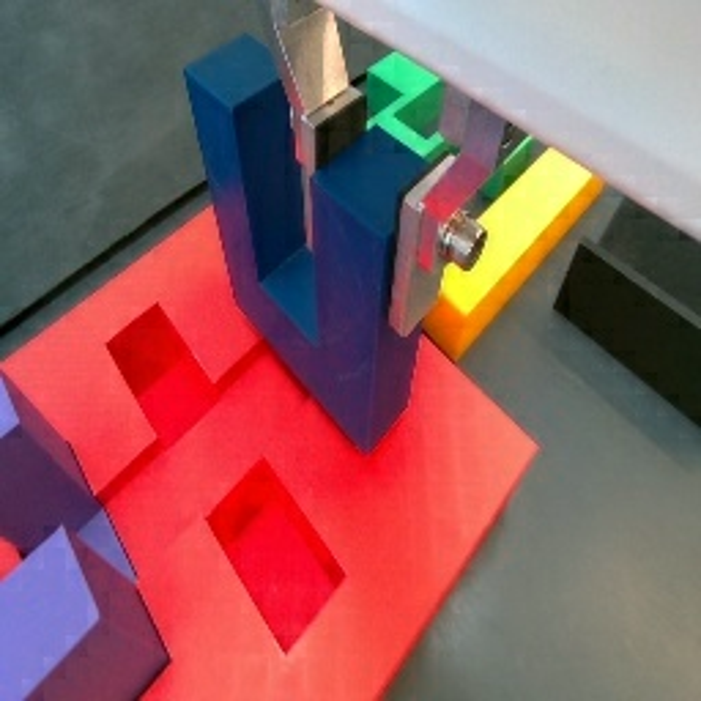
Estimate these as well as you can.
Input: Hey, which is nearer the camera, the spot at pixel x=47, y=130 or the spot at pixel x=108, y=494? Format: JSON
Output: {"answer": "spot at pixel x=108, y=494"}
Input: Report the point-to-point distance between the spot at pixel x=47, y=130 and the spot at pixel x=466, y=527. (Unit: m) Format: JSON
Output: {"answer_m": 0.359}
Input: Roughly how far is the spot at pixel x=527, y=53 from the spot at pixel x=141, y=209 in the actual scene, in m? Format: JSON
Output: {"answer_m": 0.355}
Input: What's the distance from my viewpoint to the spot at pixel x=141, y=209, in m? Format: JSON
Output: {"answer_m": 0.355}
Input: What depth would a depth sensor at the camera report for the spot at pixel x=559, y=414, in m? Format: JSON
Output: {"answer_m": 0.273}
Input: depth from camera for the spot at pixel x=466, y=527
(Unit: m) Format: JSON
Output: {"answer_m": 0.189}
